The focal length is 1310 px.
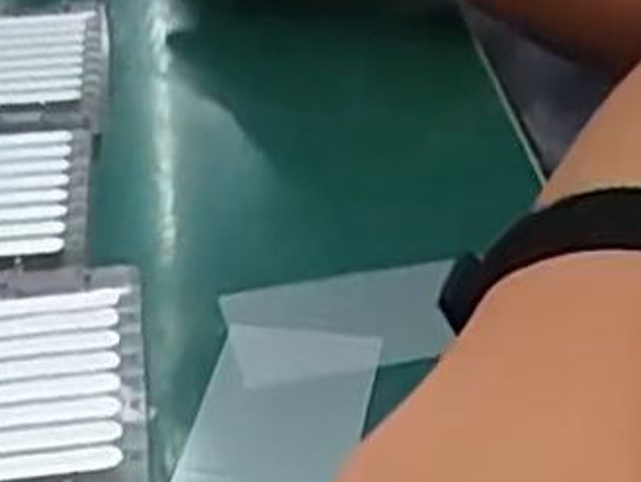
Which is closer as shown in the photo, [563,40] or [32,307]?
[32,307]

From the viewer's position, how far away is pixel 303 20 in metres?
0.753

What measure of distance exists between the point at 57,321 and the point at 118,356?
0.100ft

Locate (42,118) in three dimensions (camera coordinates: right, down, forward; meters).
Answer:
(-0.119, -0.053, 0.572)

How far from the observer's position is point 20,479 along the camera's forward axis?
1.277 feet

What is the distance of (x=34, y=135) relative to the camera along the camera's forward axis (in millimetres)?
558

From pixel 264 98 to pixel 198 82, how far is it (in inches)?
1.67

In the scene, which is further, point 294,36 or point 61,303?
point 294,36

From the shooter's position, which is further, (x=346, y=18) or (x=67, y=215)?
(x=346, y=18)

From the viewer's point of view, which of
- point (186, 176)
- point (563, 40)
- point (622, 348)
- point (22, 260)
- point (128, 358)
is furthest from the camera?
point (186, 176)

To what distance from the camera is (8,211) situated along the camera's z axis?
0.512m

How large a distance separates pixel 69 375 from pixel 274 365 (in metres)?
0.070

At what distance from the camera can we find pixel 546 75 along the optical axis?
754mm

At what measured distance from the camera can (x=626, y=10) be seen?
0.691 metres

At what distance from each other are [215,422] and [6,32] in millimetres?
269

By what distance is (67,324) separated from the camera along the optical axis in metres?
0.451

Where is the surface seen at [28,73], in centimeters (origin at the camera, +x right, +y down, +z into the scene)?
(-13.2, -7.6, 60.4)

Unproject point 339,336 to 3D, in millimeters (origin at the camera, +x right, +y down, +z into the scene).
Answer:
(7, 34, 464)

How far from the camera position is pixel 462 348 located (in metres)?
0.272

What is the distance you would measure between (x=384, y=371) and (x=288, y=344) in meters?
0.037

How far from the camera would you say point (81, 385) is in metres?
0.424

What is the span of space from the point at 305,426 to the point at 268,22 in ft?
1.205

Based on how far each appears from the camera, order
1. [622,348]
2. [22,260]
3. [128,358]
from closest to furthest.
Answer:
[622,348] < [128,358] < [22,260]
